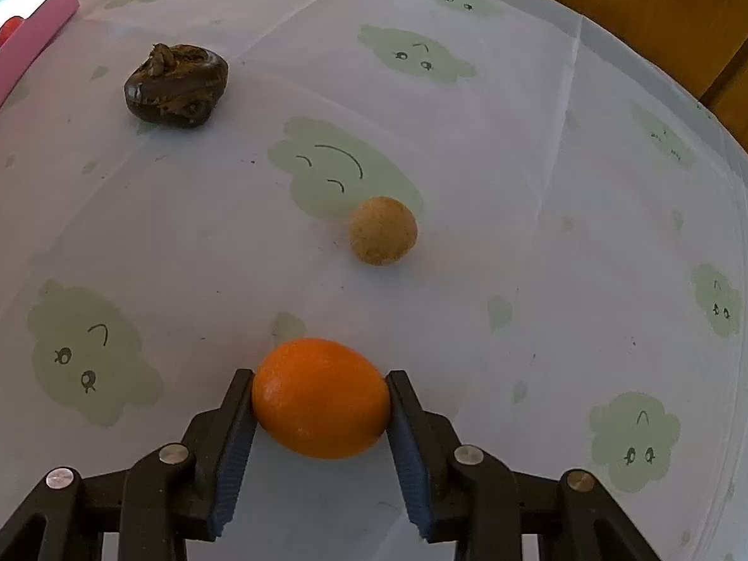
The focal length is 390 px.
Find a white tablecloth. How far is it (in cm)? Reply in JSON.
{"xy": [518, 121], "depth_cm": 17.0}
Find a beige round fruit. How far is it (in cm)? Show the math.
Pixel: (384, 231)
Endpoints: (347, 231), (417, 231)
Apparent size = 417 - 347 = 70 px
Actual size ≈ 2.4 cm
Distance from the camera = focal length · actual size / apparent size = 390 · 2.4 / 70 = 13.4 cm
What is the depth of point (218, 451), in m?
0.079
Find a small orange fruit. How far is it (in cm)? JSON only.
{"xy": [322, 396], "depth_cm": 9.9}
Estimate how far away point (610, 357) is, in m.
0.128
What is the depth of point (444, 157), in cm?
15.9
